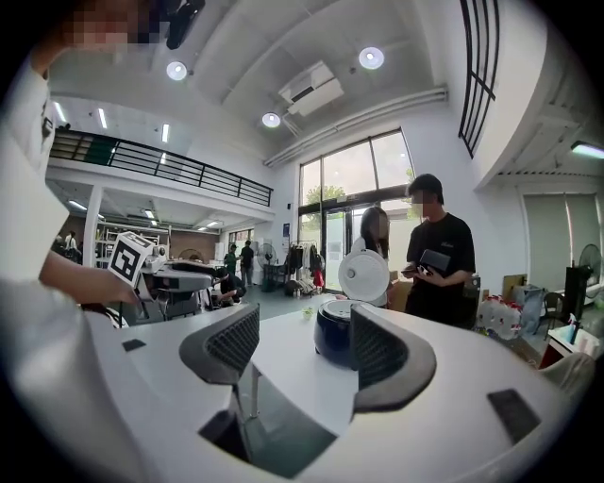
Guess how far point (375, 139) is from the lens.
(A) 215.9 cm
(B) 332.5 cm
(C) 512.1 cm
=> B
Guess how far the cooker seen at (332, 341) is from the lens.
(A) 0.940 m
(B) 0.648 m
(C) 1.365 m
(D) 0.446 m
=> D
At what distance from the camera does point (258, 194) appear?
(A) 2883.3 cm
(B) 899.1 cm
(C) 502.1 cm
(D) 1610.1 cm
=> C
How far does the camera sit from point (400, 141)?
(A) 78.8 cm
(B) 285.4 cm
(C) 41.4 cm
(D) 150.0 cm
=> B
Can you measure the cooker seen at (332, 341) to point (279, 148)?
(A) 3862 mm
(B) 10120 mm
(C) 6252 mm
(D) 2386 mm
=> C
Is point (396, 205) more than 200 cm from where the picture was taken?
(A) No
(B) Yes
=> B
